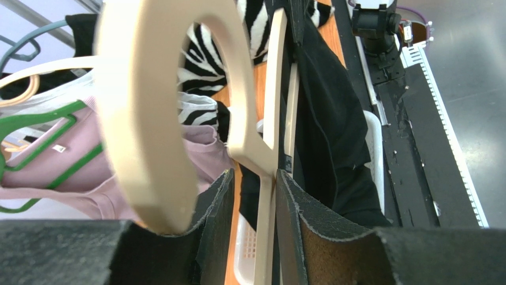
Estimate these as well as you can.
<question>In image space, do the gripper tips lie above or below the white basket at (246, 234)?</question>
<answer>above</answer>
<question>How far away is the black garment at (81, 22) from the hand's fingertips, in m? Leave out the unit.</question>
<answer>0.387</answer>
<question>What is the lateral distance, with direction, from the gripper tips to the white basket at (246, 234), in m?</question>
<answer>left by 0.021</answer>
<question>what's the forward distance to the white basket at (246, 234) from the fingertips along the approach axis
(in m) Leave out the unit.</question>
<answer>0.116</answer>
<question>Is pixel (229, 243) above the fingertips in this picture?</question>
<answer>no</answer>
